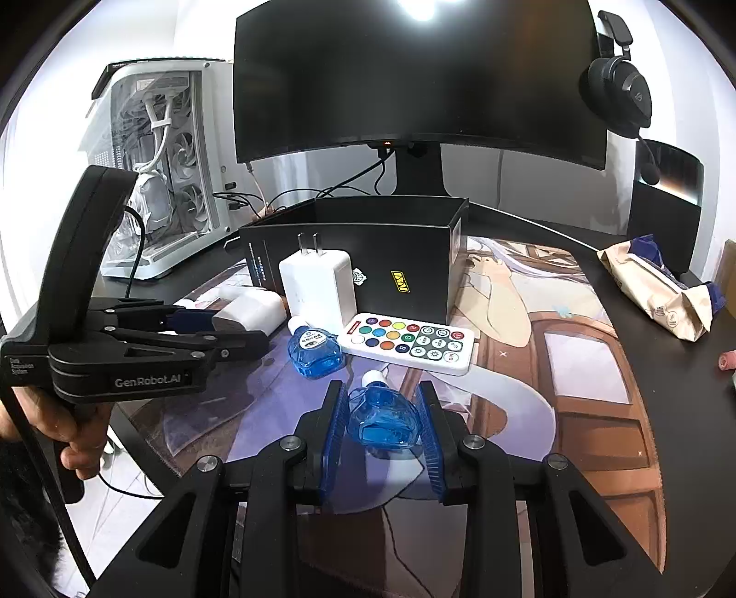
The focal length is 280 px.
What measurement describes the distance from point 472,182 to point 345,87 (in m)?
0.303

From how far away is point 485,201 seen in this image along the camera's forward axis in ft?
1.637

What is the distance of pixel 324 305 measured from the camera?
0.607ft

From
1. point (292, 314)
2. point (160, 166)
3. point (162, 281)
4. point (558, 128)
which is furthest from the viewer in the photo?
point (160, 166)

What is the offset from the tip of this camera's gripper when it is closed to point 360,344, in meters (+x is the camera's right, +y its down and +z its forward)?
(-0.013, -0.021, 0.046)

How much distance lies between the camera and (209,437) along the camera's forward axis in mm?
125

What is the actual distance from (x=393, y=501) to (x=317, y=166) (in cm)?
70.6

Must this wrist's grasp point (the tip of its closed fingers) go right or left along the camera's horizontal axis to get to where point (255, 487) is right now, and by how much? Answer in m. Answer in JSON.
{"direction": "left", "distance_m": 0.032}

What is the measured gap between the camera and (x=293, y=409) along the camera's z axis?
14.2 centimetres

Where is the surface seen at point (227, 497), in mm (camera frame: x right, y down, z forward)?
(-44, 51, 60)

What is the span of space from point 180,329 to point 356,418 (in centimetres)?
15.4

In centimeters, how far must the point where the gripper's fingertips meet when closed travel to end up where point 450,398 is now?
3.8

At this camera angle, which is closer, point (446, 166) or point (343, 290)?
point (343, 290)

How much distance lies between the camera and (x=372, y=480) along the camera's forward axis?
10.7 cm

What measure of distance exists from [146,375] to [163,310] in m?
0.097

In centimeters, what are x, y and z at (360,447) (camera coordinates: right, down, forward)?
(-0.9, 5.9, 12.1)

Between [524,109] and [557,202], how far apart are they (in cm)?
26.7

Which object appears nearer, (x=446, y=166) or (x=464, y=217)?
(x=464, y=217)

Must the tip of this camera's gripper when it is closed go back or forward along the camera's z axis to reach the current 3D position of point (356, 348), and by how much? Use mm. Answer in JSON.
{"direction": "forward", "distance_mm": 44}

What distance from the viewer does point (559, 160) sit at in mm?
401

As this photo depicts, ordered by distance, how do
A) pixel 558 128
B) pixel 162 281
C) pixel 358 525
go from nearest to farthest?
pixel 358 525, pixel 558 128, pixel 162 281

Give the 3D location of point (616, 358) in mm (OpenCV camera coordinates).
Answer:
(168, 27, 147)

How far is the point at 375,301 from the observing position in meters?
0.198

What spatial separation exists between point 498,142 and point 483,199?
0.718 ft

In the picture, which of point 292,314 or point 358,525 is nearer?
point 358,525

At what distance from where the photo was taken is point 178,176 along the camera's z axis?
1.390 ft

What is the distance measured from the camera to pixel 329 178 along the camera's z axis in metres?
0.618
